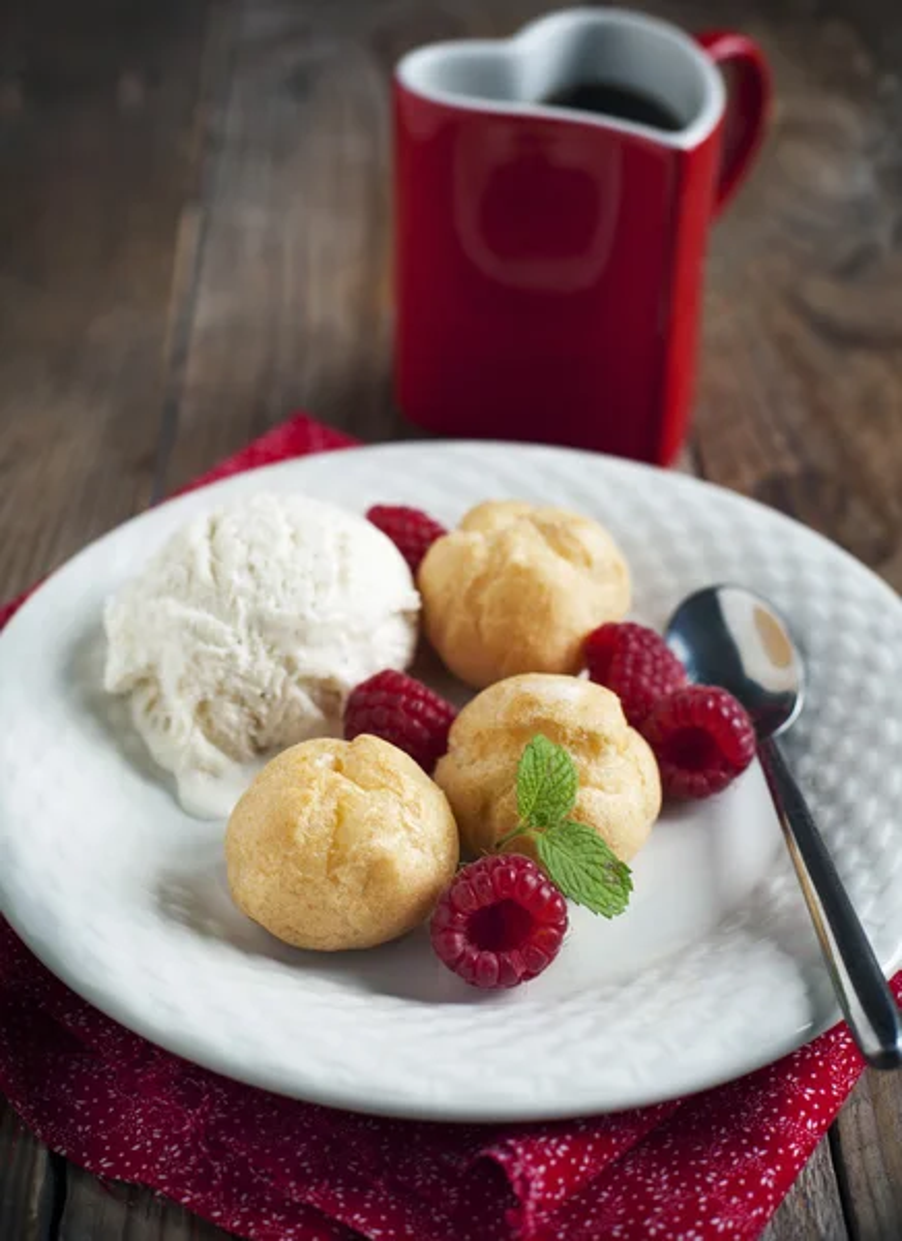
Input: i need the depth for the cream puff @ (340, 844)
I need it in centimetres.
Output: 41.5 cm
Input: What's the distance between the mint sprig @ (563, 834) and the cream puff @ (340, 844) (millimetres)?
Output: 39 mm
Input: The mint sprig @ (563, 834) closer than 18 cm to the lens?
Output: no
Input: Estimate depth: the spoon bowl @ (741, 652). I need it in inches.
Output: 19.0 in
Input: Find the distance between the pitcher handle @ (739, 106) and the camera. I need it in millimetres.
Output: 594 mm
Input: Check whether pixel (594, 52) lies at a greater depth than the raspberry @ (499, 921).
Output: yes
